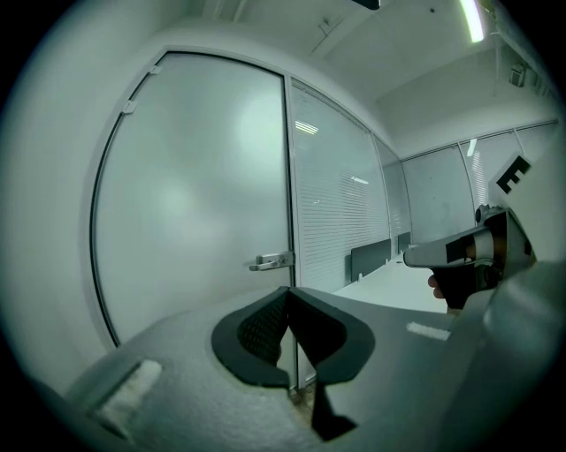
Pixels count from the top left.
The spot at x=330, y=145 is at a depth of 83.6 centimetres.
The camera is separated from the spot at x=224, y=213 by 48.6 centimetres.
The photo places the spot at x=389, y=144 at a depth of 159.6 centimetres.
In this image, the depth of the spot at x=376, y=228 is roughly 106.6 centimetres.
